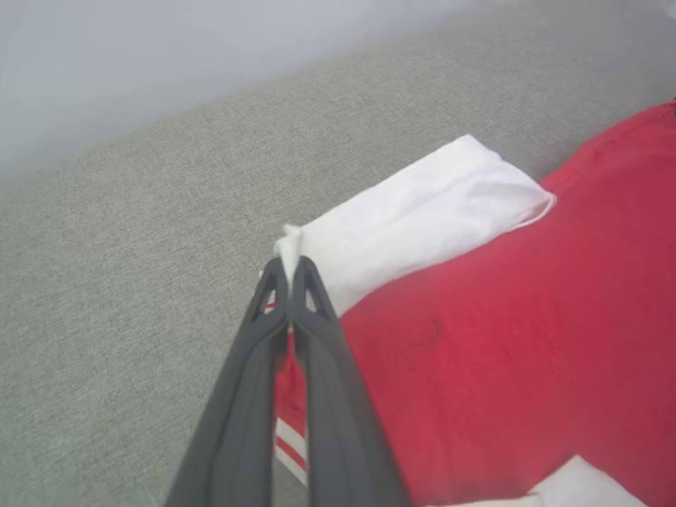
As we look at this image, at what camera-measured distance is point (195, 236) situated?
0.228m

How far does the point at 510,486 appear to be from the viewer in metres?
0.182

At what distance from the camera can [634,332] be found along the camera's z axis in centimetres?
22.5

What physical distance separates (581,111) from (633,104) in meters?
0.065

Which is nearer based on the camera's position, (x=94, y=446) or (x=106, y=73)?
(x=94, y=446)

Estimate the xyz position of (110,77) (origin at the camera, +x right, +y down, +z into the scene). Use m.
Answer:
(-0.252, -0.196, 0.347)

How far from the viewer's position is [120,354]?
0.187 metres

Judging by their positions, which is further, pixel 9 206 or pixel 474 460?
pixel 9 206

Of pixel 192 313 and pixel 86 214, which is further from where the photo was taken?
pixel 86 214

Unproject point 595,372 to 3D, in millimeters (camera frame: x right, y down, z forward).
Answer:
(151, 70, 214)

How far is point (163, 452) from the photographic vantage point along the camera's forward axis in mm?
169

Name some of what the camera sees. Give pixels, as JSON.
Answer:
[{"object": "white sleeve", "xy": [417, 205]}]

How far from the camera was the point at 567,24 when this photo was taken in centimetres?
41.0

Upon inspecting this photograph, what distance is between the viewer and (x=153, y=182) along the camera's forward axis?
25.1 centimetres

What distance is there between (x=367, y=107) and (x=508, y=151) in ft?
0.399

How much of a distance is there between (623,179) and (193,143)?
34.4 centimetres

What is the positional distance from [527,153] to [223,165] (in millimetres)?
245

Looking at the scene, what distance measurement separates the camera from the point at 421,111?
0.306 metres
